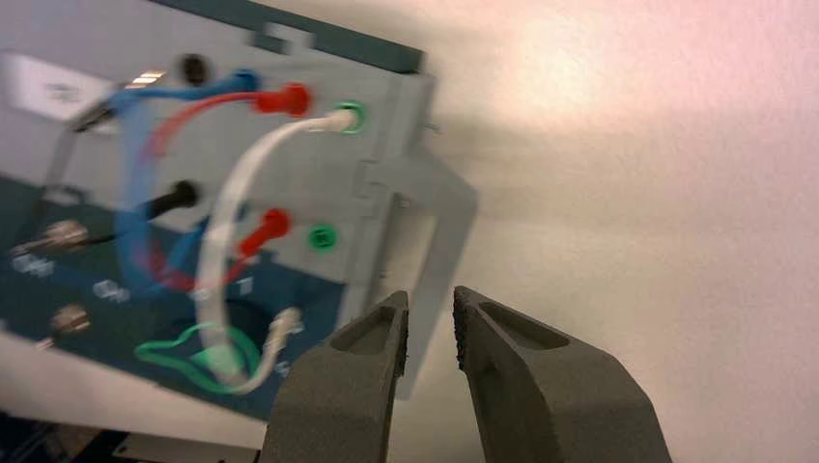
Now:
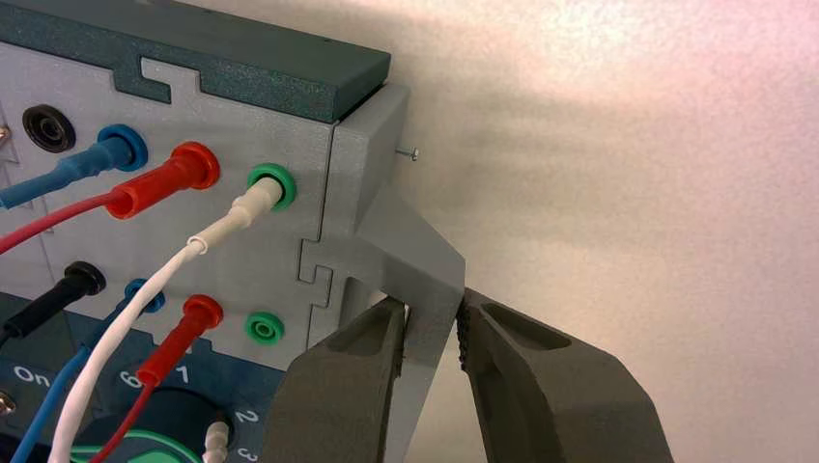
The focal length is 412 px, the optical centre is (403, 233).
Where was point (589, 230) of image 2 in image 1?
[546, 133]
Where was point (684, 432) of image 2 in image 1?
[671, 334]
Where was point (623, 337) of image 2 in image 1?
[595, 236]
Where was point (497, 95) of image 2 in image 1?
[454, 25]
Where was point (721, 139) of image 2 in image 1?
[635, 37]
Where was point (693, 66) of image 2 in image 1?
out of view
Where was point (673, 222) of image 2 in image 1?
[613, 116]
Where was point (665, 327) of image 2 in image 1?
[630, 220]
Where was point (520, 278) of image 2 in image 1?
[495, 188]
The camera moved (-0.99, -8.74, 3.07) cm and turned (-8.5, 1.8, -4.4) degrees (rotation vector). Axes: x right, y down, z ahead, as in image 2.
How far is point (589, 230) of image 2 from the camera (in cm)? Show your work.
Match in image 1: (546, 133)
Lens distortion: small
Corrected for the turn = (546, 133) rotated by (8.5, -1.8, 4.4) degrees = (548, 78)
Disparity in y = 78 - 230 = -152 px
Pixels from centre = 78 - 233 = -155 px
Depth = (focal length * move down - pixels from centre * move ahead) / disparity = (412 * (-8.74) - (-155) * 3.07) / (-152) = (-3600.88 - (-475.85)) / (-152) = -3125.03 / (-152) = 20.6 cm
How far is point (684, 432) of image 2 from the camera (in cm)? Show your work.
Match in image 1: (671, 334)
Lens distortion: small
Corrected for the turn = (671, 334) rotated by (8.5, -1.8, 4.4) degrees = (640, 288)
Disparity in y = 288 - 432 = -144 px
Pixels from centre = 288 - 233 = 55 px
Depth = (focal length * move down - pixels from centre * move ahead) / disparity = (412 * (-8.74) - 55 * 3.07) / (-144) = (-3600.88 - 168.85) / (-144) = -3769.73 / (-144) = 26.2 cm
